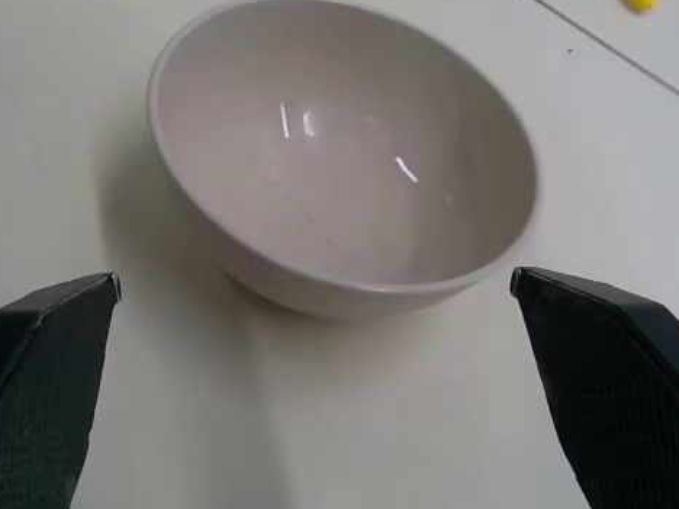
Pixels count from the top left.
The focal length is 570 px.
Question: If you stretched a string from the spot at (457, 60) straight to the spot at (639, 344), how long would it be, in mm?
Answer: 170 mm

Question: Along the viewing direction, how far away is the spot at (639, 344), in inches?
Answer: 3 in

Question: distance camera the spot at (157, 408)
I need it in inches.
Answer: 7 in

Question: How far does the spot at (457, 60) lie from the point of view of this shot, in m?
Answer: 0.22 m

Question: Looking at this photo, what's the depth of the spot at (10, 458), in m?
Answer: 0.06 m

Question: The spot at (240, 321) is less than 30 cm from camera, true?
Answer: yes

